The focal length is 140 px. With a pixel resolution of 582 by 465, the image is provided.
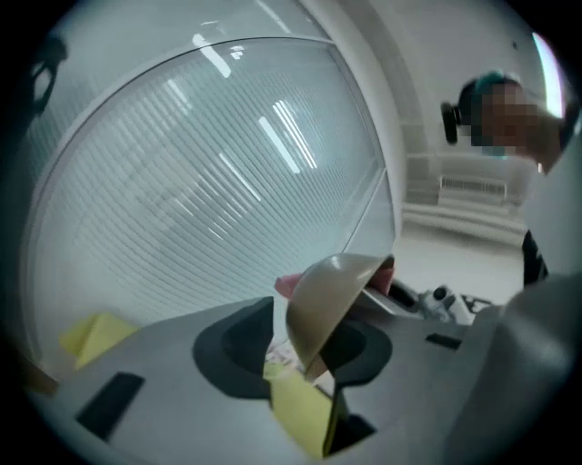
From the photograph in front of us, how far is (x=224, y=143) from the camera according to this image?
316mm

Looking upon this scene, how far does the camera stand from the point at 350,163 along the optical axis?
2.285ft

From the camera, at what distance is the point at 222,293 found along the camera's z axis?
1.283 ft

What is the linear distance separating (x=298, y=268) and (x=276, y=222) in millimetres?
236

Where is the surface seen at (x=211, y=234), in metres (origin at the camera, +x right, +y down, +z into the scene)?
(-0.222, 0.010, 0.349)

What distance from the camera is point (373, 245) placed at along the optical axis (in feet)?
3.551

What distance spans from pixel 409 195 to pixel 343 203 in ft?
6.027

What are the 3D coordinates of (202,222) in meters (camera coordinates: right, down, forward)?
(-0.238, -0.022, 0.329)

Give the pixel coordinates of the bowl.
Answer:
(327,301)

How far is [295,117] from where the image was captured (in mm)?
427

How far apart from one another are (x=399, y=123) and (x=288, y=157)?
186.6 cm

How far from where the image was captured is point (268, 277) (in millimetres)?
493

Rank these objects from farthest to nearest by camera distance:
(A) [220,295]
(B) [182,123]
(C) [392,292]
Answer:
(A) [220,295]
(B) [182,123]
(C) [392,292]

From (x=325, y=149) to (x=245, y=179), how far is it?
0.398m

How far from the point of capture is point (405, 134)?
51.78 inches

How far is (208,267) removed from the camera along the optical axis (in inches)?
14.03

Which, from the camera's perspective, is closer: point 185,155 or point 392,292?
point 392,292

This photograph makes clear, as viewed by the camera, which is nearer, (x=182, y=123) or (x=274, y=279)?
(x=182, y=123)
